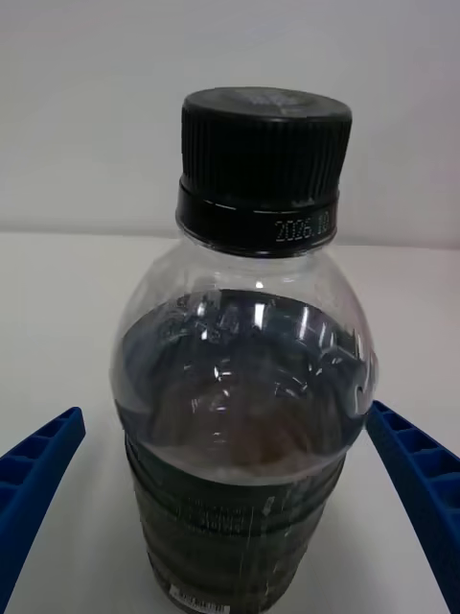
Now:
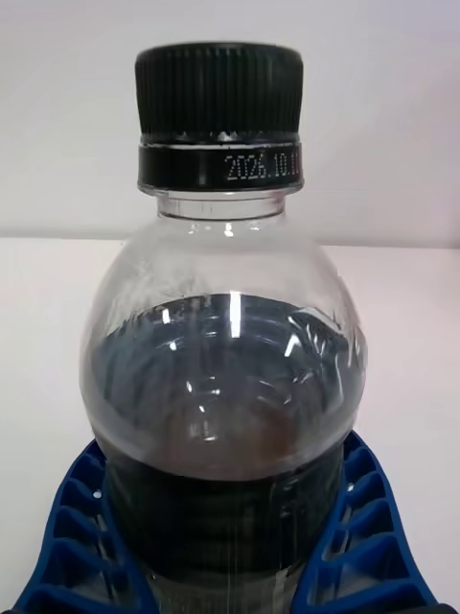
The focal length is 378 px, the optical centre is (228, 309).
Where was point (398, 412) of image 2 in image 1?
[404, 401]
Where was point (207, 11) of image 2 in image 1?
[223, 15]
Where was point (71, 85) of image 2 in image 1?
[90, 86]
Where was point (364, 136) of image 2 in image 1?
[372, 138]
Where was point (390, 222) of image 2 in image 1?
[396, 221]
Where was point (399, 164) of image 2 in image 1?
[405, 165]
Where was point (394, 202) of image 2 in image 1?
[400, 203]
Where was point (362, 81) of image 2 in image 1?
[371, 84]
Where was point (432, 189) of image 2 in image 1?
[437, 190]
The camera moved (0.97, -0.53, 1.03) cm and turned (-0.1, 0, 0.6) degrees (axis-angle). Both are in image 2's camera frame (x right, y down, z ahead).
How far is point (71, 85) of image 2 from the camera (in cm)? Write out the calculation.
Same point in image 1: (90, 86)
Lens distortion: small
Without the rotation = (90, 86) rotated by (0.1, 0, -0.6) degrees = (88, 87)
Parallax in x = 88 - 71 = 17 px
Pixels from centre = 88 - 228 = -140 px
Depth = (focal length · move right - pixels from centre · move ahead) / parallax = (378 · 0.97 - (-140) · 1.03) / 17 = (366.66 - (-144.2)) / 17 = 510.86 / 17 = 30.1 cm
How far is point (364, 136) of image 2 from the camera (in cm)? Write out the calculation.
Same point in image 1: (372, 138)
Lens distortion: small
Without the rotation = (372, 138) rotated by (0.1, 0, -0.6) degrees = (370, 136)
Parallax in x = 370 - 364 = 6 px, too small to triangulate
Depth by eye ≈ 33.3 cm
